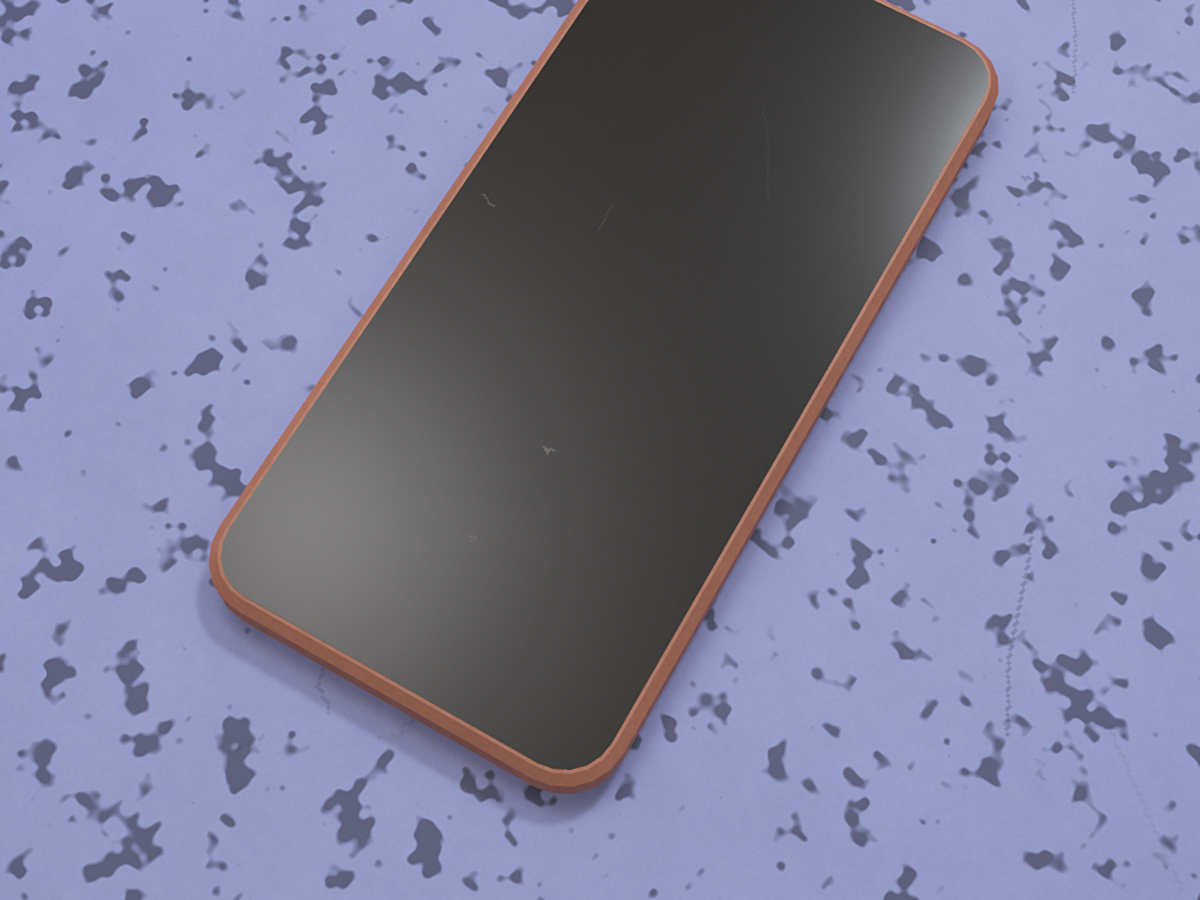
measured distance the surface at 497,694 to the phone near 602,366 - 5.3 centimetres.
the surface at 497,694 observed depth - 28.2 centimetres.
camera range to the phone near 602,366 - 30.1 centimetres.
distance between the surface at 646,334 and the surface at 1154,465 - 8.1 centimetres.
the surface at 1154,465 depth estimate - 30.6 centimetres.
the surface at 534,488 distance from viewpoint - 29.4 centimetres.
the surface at 579,495 to the surface at 534,488 straight line - 0.7 centimetres.
